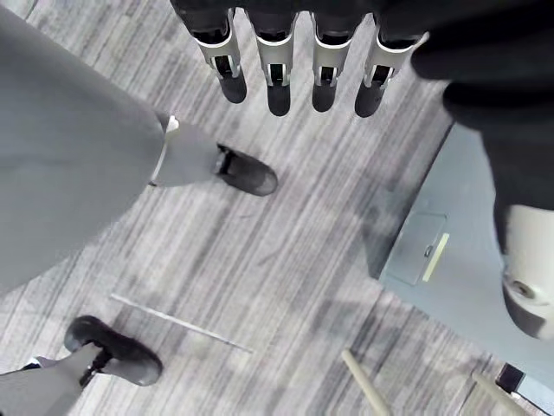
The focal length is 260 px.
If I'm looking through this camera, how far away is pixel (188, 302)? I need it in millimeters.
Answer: Roughly 546 mm from the viewpoint.
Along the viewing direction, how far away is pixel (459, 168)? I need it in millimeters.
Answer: It's 518 mm away.
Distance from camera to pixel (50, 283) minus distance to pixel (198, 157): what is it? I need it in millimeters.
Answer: Around 214 mm deeper.
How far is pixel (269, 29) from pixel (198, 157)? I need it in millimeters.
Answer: I'd say 214 mm.
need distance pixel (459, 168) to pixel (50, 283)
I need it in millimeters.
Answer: Close to 824 mm.
